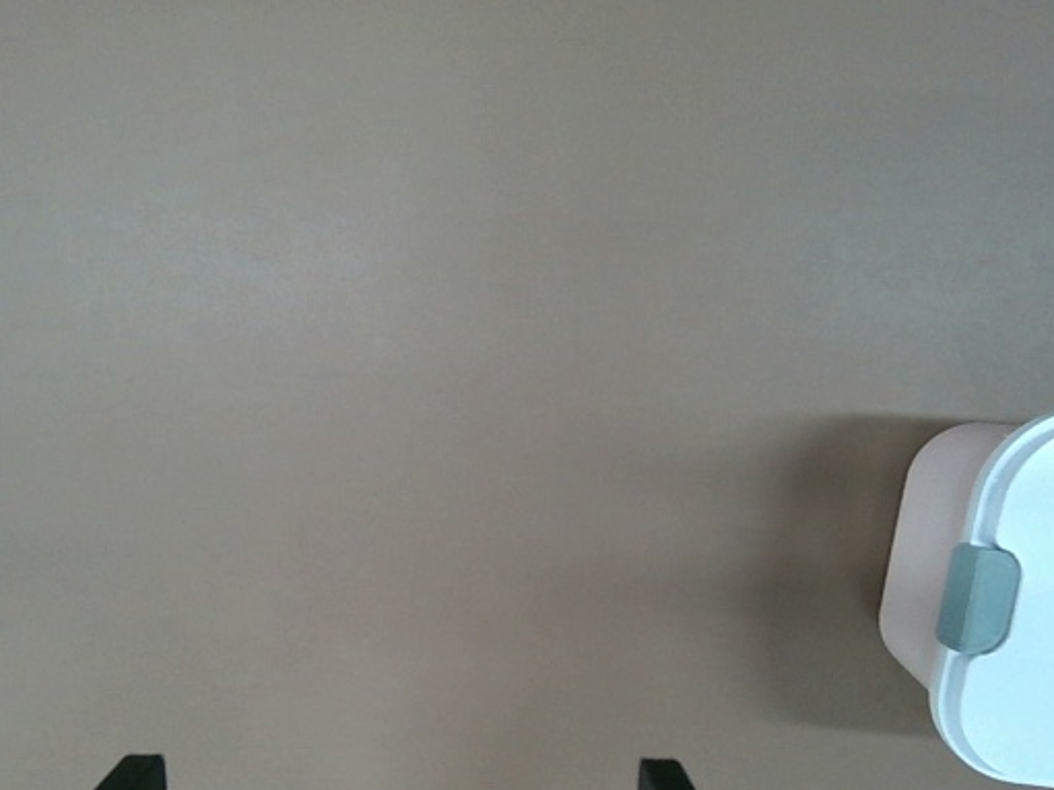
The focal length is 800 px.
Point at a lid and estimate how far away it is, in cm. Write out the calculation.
Location: (1019, 634)
Opposite edges: (1018, 430), (1018, 782)
Apparent size = 782 - 430 = 352 px
Physical size ≈ 22.2 cm
Depth = focal length × physical size / apparent size = 800 × 22.2 / 352 = 50.5 cm
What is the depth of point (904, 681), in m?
0.64
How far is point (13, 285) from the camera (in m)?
0.61
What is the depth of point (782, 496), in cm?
61.9
